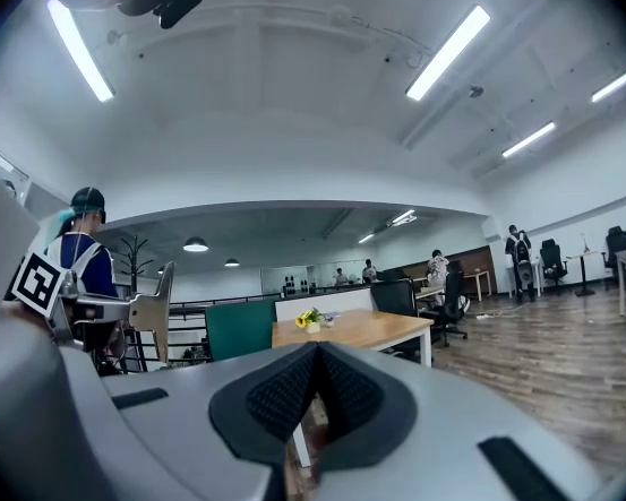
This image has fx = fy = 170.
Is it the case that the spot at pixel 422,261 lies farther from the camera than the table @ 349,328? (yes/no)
Yes
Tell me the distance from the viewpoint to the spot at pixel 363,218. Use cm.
Approximately 613.6 centimetres.
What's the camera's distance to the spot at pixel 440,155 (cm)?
Its depth is about 295.6 centimetres.
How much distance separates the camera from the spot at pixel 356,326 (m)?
Roughly 1.153 metres.
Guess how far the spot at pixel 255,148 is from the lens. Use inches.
Its depth is about 83.8 inches.
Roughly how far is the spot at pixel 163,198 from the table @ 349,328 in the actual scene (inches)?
I get 99.8 inches.
